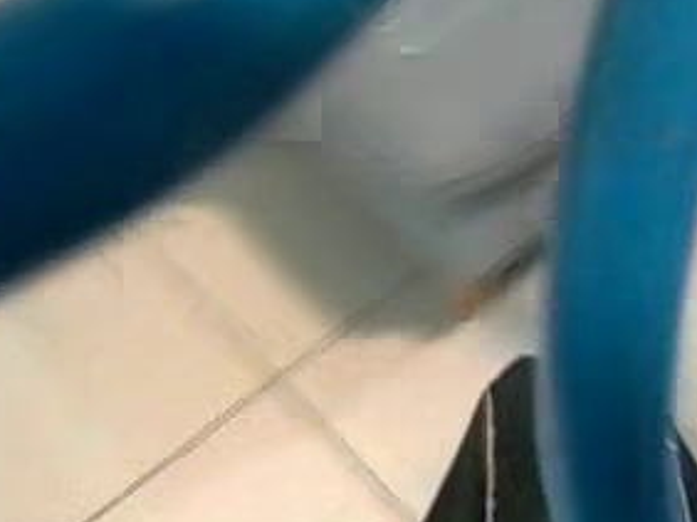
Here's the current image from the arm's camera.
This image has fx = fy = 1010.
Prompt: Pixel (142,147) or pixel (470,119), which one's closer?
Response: pixel (142,147)

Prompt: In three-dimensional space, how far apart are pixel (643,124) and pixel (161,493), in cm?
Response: 85 centimeters

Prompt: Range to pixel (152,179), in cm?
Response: 5 centimeters

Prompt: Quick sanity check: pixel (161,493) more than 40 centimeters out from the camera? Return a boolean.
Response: true

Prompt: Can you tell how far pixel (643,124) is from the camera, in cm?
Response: 5 centimeters

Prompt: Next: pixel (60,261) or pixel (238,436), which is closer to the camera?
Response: pixel (60,261)

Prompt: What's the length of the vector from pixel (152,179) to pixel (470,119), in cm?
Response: 72 centimeters

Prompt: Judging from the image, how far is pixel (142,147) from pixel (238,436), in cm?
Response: 86 centimeters

